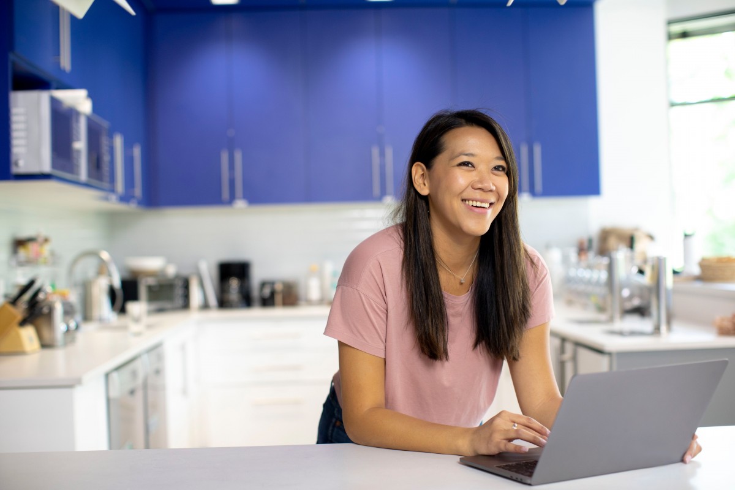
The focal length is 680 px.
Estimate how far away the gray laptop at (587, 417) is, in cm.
98.3
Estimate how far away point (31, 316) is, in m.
2.53
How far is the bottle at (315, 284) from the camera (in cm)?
430.9
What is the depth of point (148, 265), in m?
4.19
